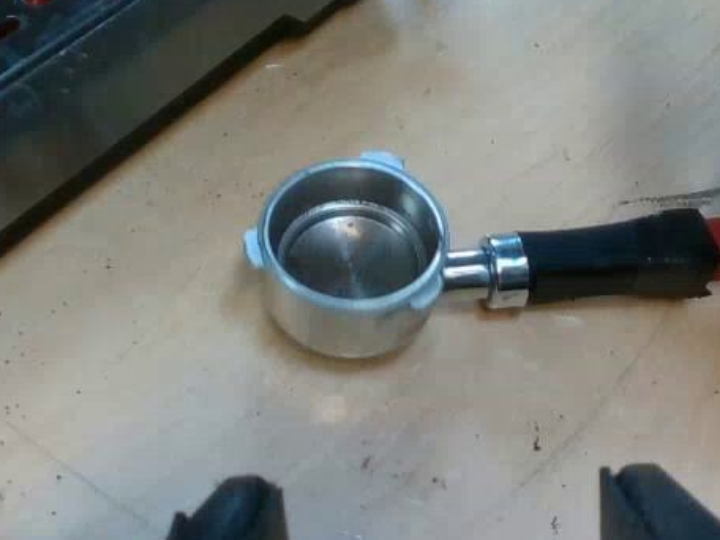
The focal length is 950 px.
From the viewpoint of this photo, the espresso machine at x=95, y=40 is 306 millimeters away.
Of the spot at pixel x=133, y=531 and the spot at pixel x=231, y=499, the lower depth value goes to the spot at pixel x=231, y=499.
The camera is separated from the spot at pixel x=179, y=111 by 366 millimeters.
The depth of the spot at pixel x=81, y=496 is 283 millimeters.
The spot at pixel x=427, y=422 appears at a camera distance of 311 millimeters.
The spot at pixel x=225, y=262 sits 333 millimeters from the camera.
From the lens, the spot at pixel x=259, y=449 is about 298 millimeters away.
